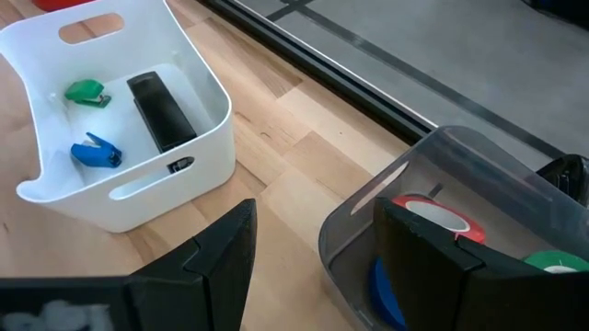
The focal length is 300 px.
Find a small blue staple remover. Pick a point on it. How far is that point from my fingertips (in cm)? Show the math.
Where the fingertips would meet: at (321, 216), depth ≈ 10.9 cm
Small blue staple remover: at (98, 155), depth ≈ 25.7 cm
Ahead = object depth − fingertip depth = 25.7 − 10.9 = 14.8 cm
Right of the fingertips ≈ -17.7 cm
Down from the fingertips ≈ -2.7 cm
Straight-line distance = √(ahead² + right² + down²) = √(14.8² + (-17.7)² + (-2.7)²) = 23.2 cm
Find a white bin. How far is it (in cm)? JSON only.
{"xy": [120, 207], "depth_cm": 20.4}
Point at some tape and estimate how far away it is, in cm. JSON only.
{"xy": [436, 212], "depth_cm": 20.9}
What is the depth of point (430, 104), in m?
1.507
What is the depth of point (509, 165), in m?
0.202
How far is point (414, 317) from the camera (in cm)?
7.9
